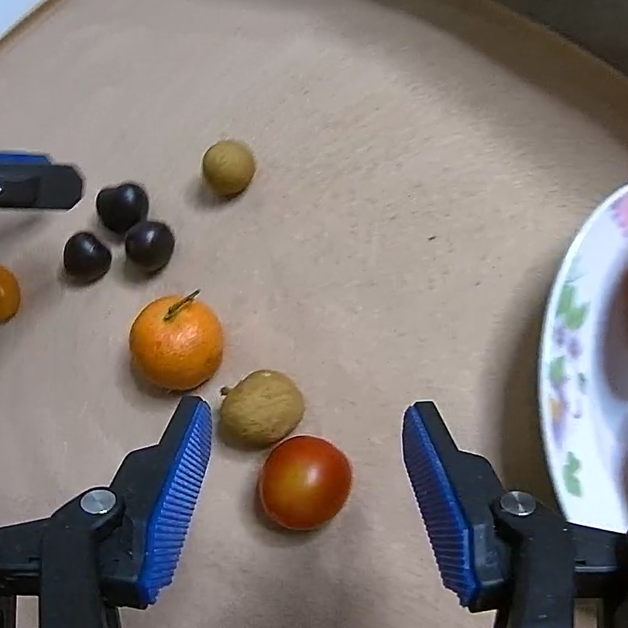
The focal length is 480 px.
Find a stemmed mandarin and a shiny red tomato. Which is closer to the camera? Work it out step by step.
Stemmed mandarin: at (176, 341), depth ≈ 16.9 cm
Shiny red tomato: at (305, 483), depth ≈ 14.7 cm
Depths: 14.7 < 16.9
Closer: shiny red tomato
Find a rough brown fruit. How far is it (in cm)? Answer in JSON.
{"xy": [262, 407], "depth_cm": 16.2}
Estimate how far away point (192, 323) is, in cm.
17.3
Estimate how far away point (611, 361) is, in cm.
15.5
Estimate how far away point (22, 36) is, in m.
0.317
